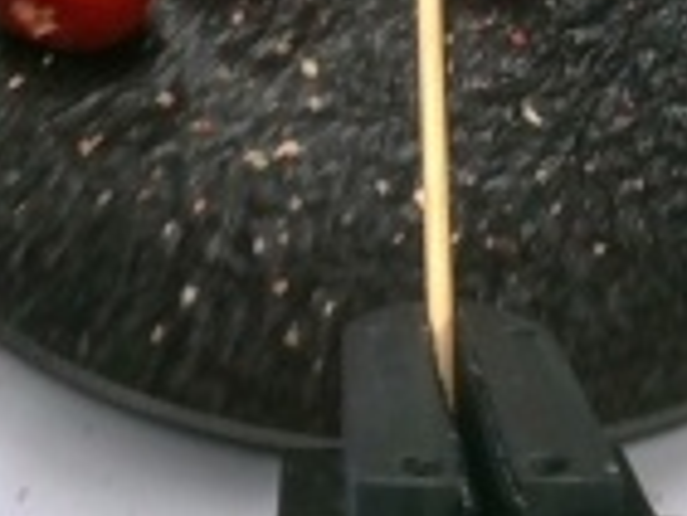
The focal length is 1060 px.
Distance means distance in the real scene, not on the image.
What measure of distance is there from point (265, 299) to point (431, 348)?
6.6cm

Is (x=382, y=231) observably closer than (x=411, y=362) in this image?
No

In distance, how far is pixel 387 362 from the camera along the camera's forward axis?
0.312 feet

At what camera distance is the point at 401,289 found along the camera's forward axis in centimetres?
16.8

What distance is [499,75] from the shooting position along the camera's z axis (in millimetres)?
198

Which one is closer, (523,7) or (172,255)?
(172,255)

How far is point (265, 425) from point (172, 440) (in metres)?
0.029

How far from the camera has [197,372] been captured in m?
0.148

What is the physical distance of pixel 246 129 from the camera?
0.609 ft

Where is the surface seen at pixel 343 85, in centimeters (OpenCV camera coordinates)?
(0.0, -3.1, 19.4)

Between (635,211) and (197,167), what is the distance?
0.243 ft

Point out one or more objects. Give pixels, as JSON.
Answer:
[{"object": "thin wooden skewer", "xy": [426, 41]}]

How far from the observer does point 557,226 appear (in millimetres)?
177

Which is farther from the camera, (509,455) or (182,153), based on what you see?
(182,153)

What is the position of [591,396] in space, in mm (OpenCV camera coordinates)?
(35, 20, 149)

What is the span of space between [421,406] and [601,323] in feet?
0.267

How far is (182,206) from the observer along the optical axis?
0.173 meters

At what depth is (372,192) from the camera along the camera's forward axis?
18.0 cm
